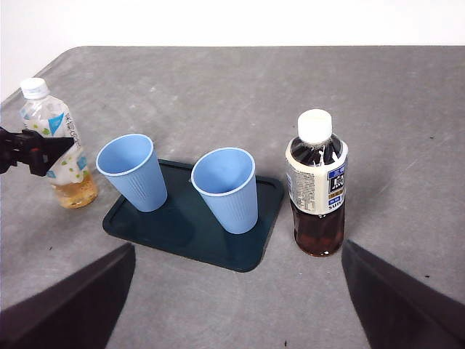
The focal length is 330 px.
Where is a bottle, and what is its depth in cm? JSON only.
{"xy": [46, 115], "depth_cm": 45.1}
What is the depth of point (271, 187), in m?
0.52
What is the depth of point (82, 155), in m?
0.52
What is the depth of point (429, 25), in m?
0.66
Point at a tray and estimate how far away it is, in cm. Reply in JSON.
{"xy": [183, 228], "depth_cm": 49.5}
